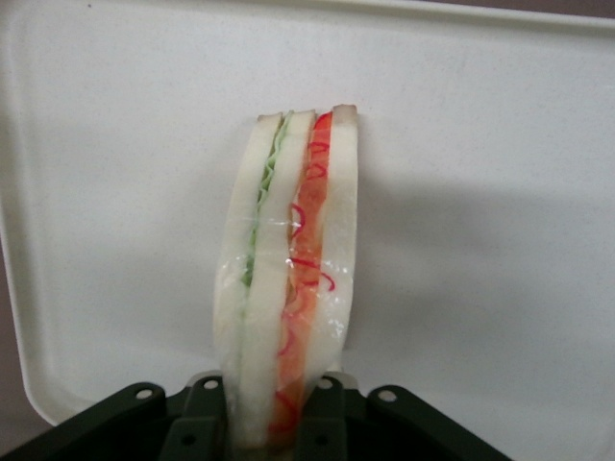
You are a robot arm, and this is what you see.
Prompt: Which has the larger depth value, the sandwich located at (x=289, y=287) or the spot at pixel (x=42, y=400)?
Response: the spot at pixel (x=42, y=400)

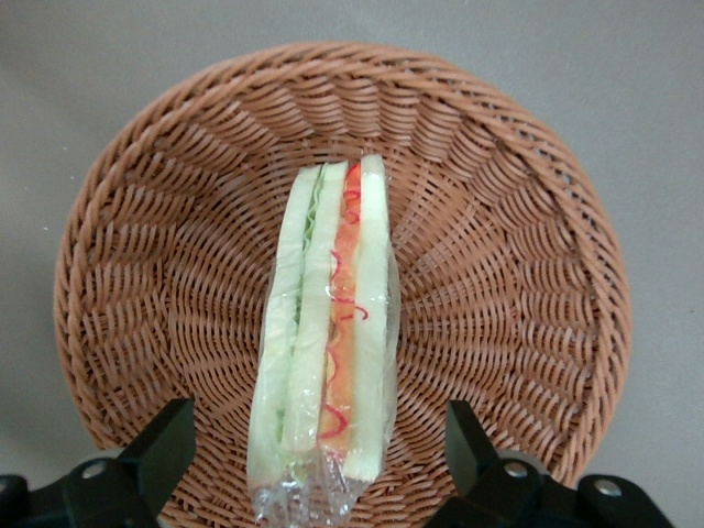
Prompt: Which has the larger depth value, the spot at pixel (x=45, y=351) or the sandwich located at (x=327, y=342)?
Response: the spot at pixel (x=45, y=351)

